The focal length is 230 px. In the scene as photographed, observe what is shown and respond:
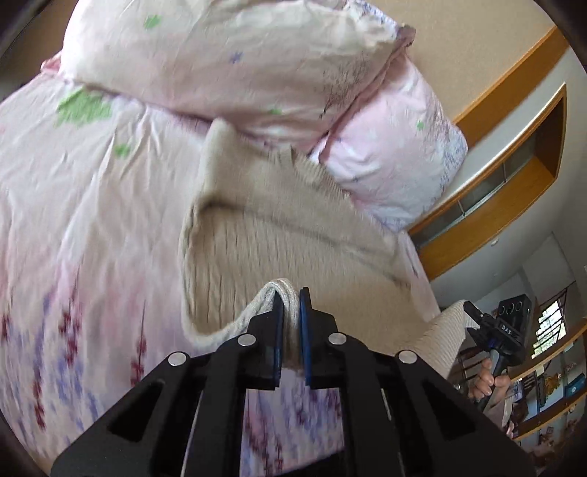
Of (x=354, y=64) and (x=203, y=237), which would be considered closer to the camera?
(x=203, y=237)

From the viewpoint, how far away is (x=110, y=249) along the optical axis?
136 millimetres

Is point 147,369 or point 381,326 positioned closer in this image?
point 147,369

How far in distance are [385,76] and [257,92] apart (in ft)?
0.920

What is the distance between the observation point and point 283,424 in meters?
0.144

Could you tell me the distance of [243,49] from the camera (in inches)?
8.36

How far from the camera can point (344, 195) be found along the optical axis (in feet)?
1.629

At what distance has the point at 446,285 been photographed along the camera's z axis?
1.747 metres

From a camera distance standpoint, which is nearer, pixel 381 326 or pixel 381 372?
pixel 381 372

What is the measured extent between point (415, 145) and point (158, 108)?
49.5cm

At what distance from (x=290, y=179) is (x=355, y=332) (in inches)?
10.60

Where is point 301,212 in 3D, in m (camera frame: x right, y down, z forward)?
(0.015, -0.043, 0.351)

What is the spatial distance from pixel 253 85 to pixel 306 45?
0.099m

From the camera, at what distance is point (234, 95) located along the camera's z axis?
0.269m

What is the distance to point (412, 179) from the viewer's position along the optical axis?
47.0 centimetres

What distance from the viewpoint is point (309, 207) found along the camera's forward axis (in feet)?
1.244

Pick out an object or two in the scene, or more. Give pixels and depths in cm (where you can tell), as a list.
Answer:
- beige ribbed knit garment (279, 235): 28.3 cm
- pink floral sheet (73, 220)
- wooden wall shelf (514, 165)

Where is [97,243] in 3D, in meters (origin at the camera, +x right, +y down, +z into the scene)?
(-0.153, 0.003, 0.130)
